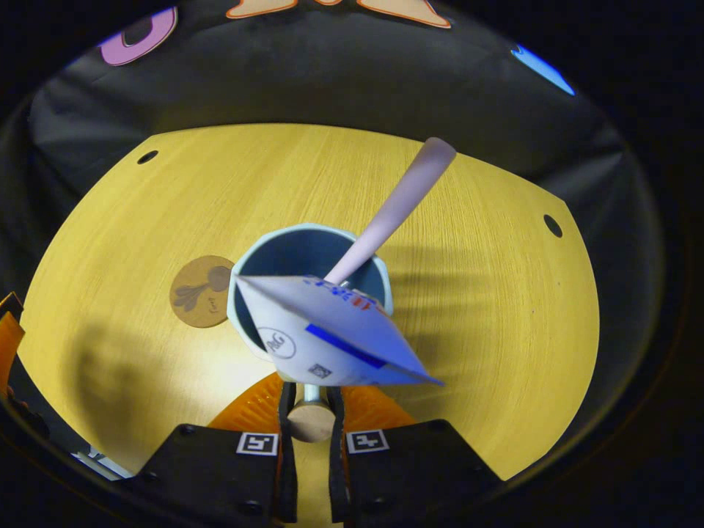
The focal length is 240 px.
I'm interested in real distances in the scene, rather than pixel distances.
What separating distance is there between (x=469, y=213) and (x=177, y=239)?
0.38 meters

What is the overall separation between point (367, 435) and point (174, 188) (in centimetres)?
39.6

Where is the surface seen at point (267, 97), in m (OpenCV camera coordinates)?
(-0.142, -0.375, 0.326)

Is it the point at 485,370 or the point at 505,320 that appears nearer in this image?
the point at 485,370

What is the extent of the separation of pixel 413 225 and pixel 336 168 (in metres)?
0.14

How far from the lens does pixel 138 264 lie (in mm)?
192

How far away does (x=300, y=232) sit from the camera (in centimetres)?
11.2

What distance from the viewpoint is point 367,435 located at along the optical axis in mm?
62

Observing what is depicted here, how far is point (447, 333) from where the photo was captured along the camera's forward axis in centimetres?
20.4

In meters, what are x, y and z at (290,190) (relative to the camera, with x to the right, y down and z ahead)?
(-0.075, -0.107, 0.277)

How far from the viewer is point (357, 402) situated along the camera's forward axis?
9.1cm

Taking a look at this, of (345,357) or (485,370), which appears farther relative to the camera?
(485,370)

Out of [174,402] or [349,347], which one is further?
[174,402]

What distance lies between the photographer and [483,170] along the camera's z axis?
382 mm

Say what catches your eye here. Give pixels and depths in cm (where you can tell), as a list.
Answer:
- round brown cork coaster [199, 291]: 18.8 cm
- pale blue-green cup [309, 253]: 12.8 cm
- pale pink toothbrush [401, 202]
- white toothpaste tube [331, 344]: 6.1 cm
- yellow wood-grain desktop [485, 293]: 23.3 cm

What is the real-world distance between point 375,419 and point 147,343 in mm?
223

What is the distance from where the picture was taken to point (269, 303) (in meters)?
0.06

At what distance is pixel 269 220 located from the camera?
0.25 metres
